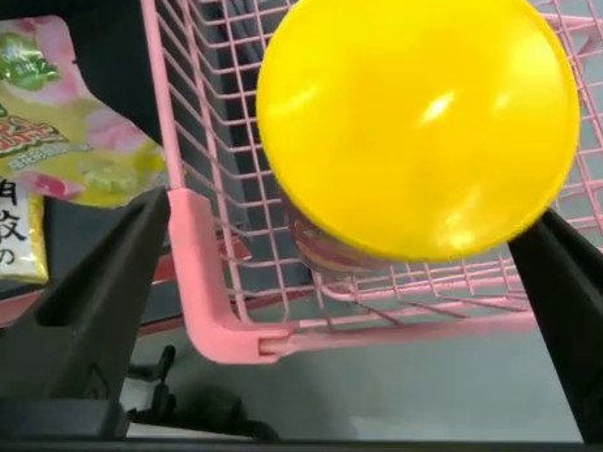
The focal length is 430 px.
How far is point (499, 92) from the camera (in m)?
0.084
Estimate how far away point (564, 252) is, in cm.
9.4
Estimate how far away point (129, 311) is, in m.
0.097
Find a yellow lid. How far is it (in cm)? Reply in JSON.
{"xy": [418, 97], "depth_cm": 8.5}
